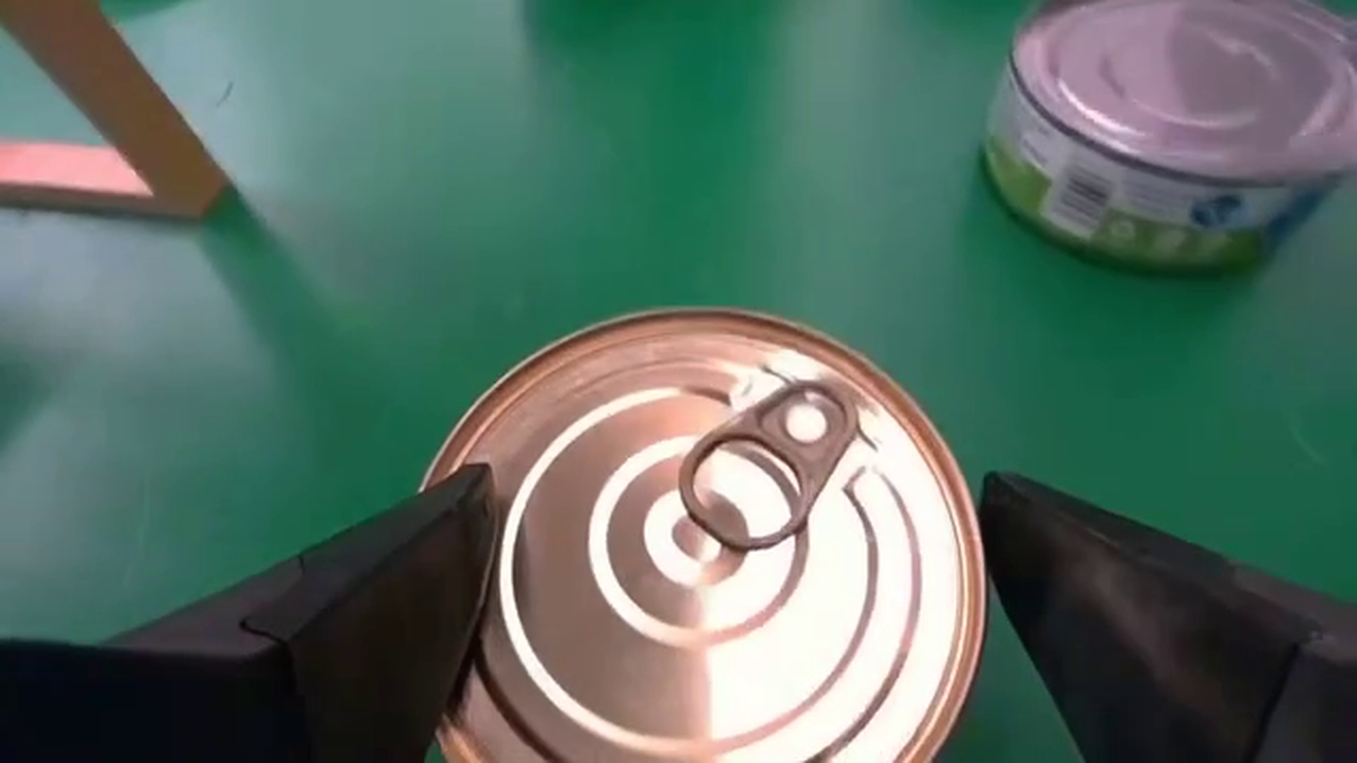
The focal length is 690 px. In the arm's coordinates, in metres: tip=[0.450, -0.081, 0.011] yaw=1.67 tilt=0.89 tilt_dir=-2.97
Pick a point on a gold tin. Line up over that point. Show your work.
Gold tin: at (711, 533)
Going straight down, the gripper lands at: (747, 507)
Gap right in the picture ~ -0.006 m
Gap up in the picture ~ -0.007 m
Picture right, in the arm's axes = (cos(yaw), sin(yaw)) = (cos(1.67), sin(1.67)) = (-0.099, 0.995)
Picture up, in the arm's axes = (-sin(yaw), cos(yaw)) = (-0.995, -0.099)
Move = gap right * picture right + gap up * picture up = -0.006 * (-0.099, 0.995) + (-0.007) * (-0.995, -0.099) = (0.008, -0.005) m
Target = tip + move = (0.450, -0.081) + (0.008, -0.005) = (0.458, -0.086) m
Distance to move = sqrt(0.008**2 + (-0.005)**2) = 0.009 m
Lined up before moving (within 0.02 m)? 0.009 < 0.02, so yes
